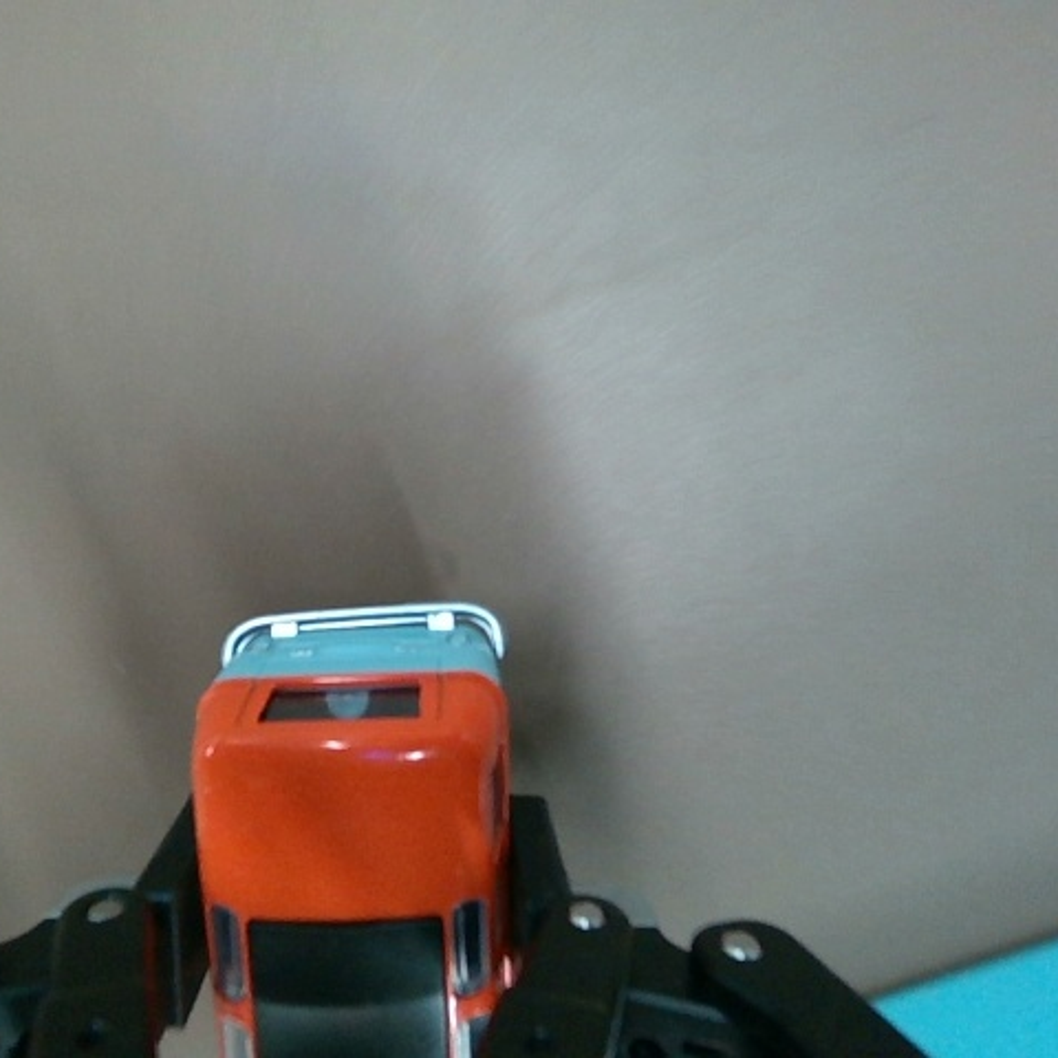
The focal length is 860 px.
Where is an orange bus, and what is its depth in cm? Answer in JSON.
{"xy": [349, 761], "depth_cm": 12.1}
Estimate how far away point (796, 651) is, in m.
0.19
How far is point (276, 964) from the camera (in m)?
0.12
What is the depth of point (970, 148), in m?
0.17
